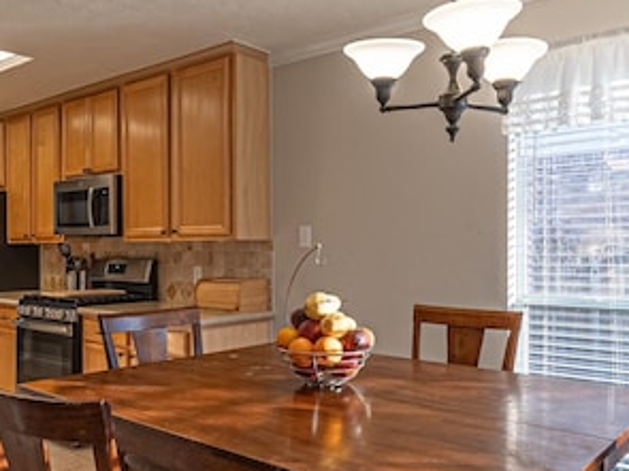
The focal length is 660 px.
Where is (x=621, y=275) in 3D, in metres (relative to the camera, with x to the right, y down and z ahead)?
(1.22, 0.16, 2.65)

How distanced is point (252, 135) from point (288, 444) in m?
2.67

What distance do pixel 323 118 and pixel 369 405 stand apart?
7.42ft

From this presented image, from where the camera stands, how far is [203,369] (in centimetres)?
203

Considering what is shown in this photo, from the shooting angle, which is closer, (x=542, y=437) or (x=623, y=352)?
(x=542, y=437)

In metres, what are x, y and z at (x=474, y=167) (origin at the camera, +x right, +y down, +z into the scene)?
(0.72, -0.30, 3.01)

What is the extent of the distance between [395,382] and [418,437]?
1.77 feet

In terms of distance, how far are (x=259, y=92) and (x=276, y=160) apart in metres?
0.40

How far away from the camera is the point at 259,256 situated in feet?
13.0

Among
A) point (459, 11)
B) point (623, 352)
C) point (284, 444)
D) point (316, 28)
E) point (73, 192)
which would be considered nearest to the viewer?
point (284, 444)

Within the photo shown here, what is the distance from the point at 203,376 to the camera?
1937 millimetres

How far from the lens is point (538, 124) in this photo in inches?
109

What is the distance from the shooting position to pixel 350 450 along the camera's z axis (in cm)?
127

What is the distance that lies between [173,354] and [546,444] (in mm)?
2534

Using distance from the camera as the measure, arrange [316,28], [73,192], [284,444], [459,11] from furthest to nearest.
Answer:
1. [73,192]
2. [316,28]
3. [459,11]
4. [284,444]

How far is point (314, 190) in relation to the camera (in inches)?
144

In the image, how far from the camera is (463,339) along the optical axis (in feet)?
7.97

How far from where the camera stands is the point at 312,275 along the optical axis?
3.67 meters

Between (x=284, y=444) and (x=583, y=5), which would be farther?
(x=583, y=5)

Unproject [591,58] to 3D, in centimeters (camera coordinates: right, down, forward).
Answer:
(110, -70, 266)

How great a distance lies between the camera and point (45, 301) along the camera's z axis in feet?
13.8

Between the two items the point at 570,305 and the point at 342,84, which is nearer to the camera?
the point at 570,305

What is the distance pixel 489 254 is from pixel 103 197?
2.63 metres
